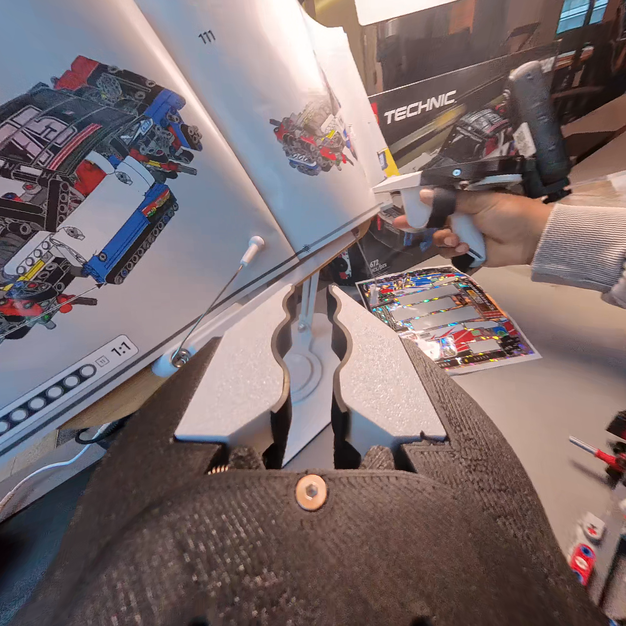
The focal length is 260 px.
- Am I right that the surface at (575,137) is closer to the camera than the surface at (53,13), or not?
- no
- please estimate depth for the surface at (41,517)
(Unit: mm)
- 269 mm
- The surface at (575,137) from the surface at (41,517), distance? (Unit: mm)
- 1354 mm
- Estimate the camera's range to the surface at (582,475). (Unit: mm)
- 203 mm
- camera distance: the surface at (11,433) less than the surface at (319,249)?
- yes
